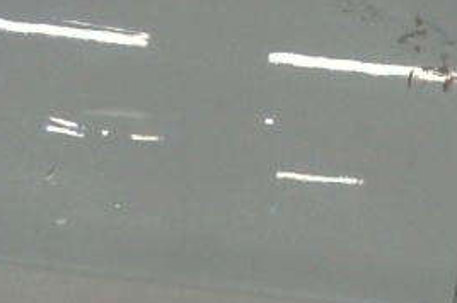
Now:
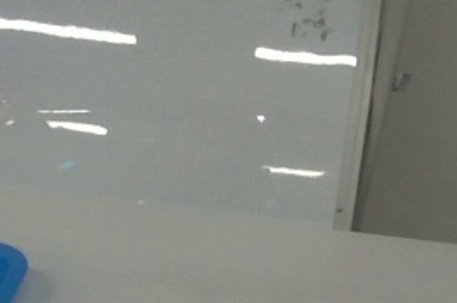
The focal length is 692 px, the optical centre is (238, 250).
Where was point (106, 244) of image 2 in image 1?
out of view
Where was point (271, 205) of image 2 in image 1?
[377, 285]
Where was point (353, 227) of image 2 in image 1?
out of view
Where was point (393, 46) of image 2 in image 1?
out of view
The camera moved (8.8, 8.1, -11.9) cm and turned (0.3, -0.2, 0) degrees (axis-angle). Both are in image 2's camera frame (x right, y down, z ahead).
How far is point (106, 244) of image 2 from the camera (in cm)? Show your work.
Same point in image 1: out of view, so can't triangulate
Depth ≈ 63.1 cm
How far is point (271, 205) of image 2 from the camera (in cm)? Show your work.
Same point in image 1: (377, 285)
Lens distortion: small
With the camera's turn undone = (377, 285) rotated by (-0.3, 0.2, 0) degrees = (380, 289)
Parallax in x = 380 − 271 = 109 px
Pixels from centre = 380 − 238 = 142 px
Depth = (focal length × move right − pixels from centre × move ahead) ÷ parallax = (692 × 8.8 − 142 × (-11.9)) ÷ 109 = (6089.6 − (-1689.8)) ÷ 109 = 7779.4 ÷ 109 = 71.4 cm
